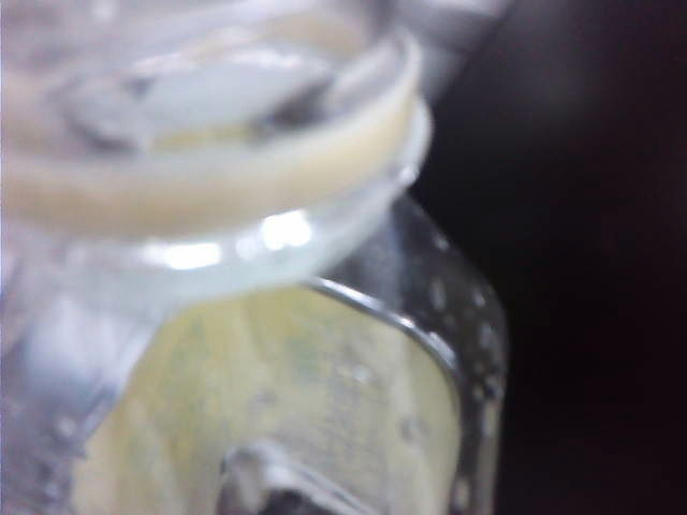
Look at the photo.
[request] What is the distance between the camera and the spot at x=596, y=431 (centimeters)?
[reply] About 15.6 cm.
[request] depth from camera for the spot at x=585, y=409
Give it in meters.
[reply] About 0.157 m.
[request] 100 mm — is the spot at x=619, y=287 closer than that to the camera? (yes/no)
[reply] no
